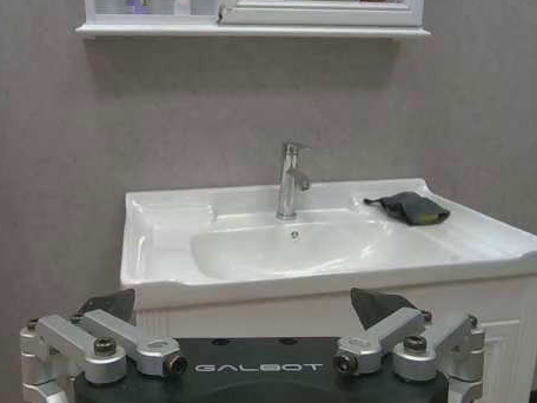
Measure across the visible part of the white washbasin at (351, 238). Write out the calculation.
Physical size ≈ 79.3 cm
Opposite edges: (122, 251), (519, 230)
Apparent size = √((519 - 122)² + (251 - 230)²) = 398 px
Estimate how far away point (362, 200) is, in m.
1.217
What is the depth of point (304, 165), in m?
1.219
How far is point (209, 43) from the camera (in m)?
1.101
